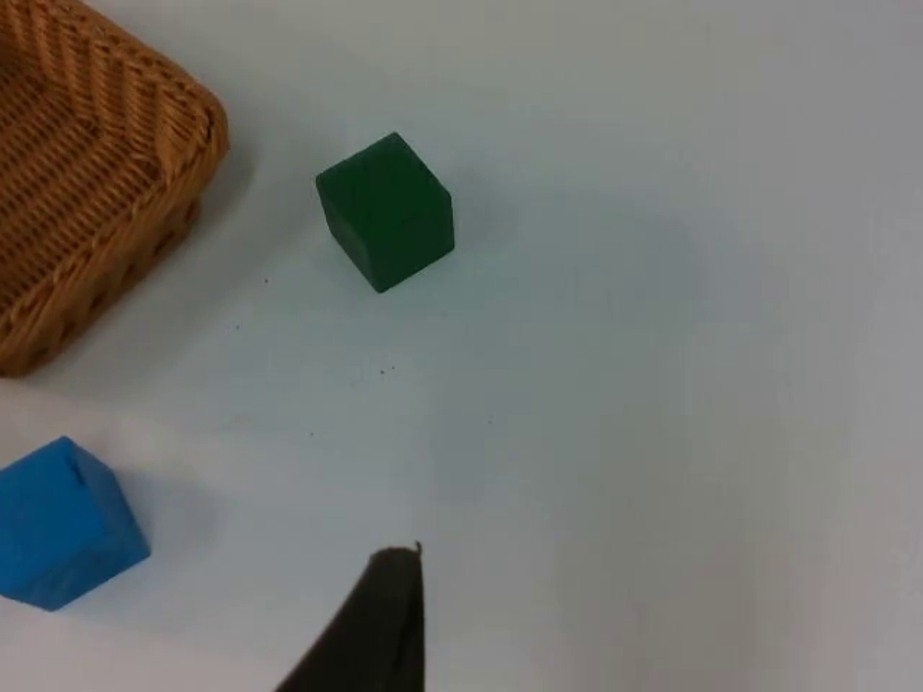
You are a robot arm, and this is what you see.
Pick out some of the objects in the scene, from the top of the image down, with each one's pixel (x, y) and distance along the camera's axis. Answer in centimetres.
brown wicker basket: [108, 149], 48.7 cm
green cube: [382, 205], 41.9 cm
blue cube: [68, 528], 35.7 cm

